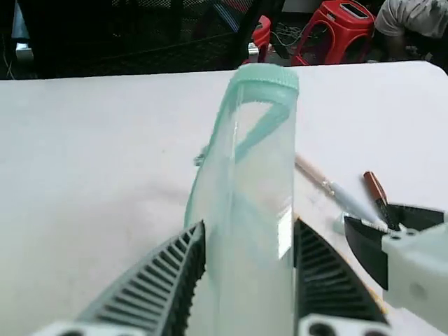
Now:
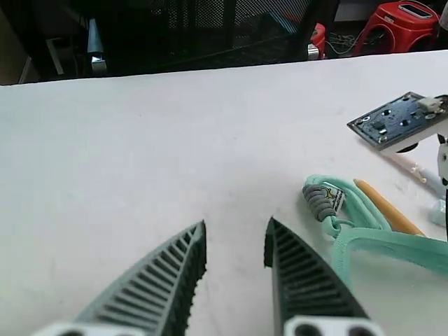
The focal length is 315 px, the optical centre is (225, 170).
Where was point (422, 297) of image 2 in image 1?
hidden
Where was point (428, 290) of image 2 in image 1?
hidden
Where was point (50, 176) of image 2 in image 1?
out of view
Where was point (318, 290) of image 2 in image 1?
on the gripper
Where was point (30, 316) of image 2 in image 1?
out of view
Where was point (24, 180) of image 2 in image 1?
out of view
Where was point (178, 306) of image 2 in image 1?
on the gripper
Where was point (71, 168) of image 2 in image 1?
out of view
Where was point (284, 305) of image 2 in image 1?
on the gripper
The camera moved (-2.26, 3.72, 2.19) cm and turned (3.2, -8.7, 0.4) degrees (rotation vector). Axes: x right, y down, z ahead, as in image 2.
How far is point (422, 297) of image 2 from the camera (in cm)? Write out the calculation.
Match in image 1: hidden, so can't triangulate
Depth by eye ≈ 25.3 cm
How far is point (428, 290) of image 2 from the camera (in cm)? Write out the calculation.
Match in image 1: hidden, so can't triangulate
Depth by eye ≈ 25.7 cm
